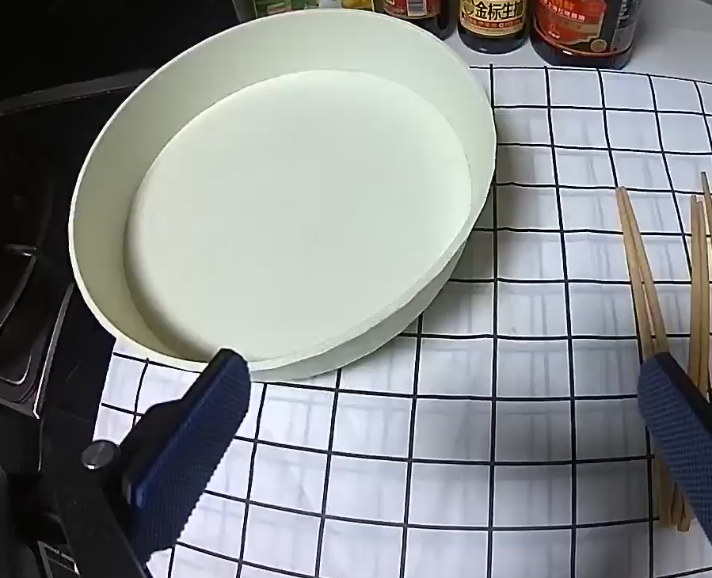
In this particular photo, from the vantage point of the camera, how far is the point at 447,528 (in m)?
0.245

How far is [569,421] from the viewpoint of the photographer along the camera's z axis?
0.841 ft

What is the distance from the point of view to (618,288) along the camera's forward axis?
0.283 meters

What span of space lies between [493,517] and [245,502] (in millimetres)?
143

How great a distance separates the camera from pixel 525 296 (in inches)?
11.60

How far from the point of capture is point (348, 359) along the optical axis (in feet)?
0.844

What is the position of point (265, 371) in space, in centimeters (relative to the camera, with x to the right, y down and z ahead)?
(-4.4, 4.0, 22.7)

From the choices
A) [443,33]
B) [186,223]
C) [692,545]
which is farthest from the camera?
[443,33]

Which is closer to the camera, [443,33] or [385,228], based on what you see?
[385,228]

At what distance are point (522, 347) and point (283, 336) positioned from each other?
14.4 centimetres

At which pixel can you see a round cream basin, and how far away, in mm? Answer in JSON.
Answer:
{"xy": [288, 195], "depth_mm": 333}

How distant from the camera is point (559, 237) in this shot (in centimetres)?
30.7

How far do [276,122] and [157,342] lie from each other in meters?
0.191

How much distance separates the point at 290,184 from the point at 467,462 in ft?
0.712

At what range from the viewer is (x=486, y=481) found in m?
0.252

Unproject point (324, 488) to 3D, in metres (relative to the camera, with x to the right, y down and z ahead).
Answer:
(-0.022, 0.116, 0.267)

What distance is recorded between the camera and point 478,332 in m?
0.290

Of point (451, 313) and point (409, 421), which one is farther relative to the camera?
point (451, 313)
